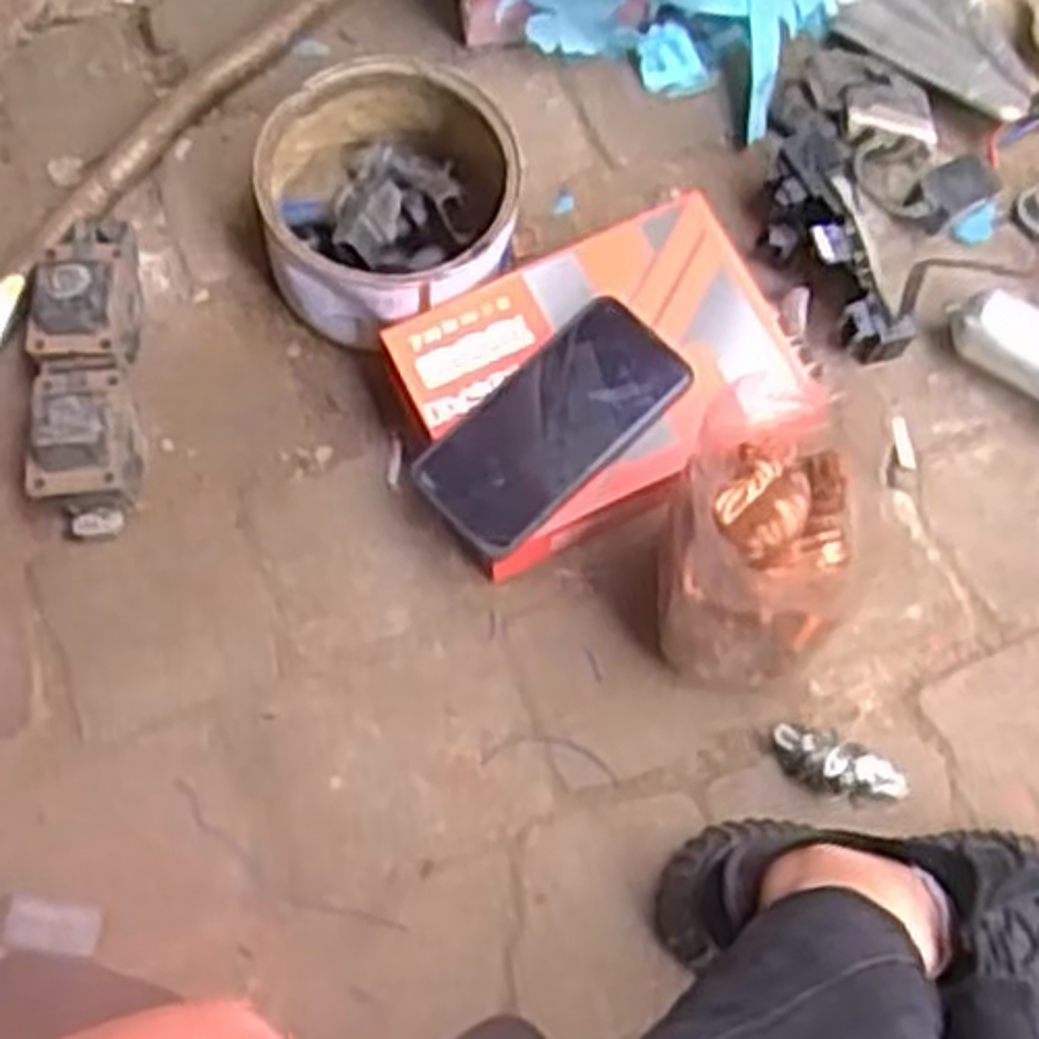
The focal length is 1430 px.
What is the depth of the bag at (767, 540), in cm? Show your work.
Edge pixels: (733, 393), (733, 688)
True size across the line of sight ≈ 15.6 cm
Size in pixels = 688 - 393 = 295 px
Distance = focal length · true size / size in pixels = 1430 · 15.6 / 295 = 75.6 cm
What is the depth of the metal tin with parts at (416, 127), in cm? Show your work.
Edge pixels: (371, 58), (371, 350)
True size across the line of sight ≈ 17.8 cm
Size in pixels = 350 - 58 = 292 px
Distance = focal length · true size / size in pixels = 1430 · 17.8 / 292 = 87.2 cm
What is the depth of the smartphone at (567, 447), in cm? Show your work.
Edge pixels: (444, 524), (657, 335)
True size across the line of sight ≈ 15.9 cm
Size in pixels = √((657 - 444)² + (524 - 335)²) = 285 px
Distance = focal length · true size / size in pixels = 1430 · 15.9 / 285 = 79.8 cm
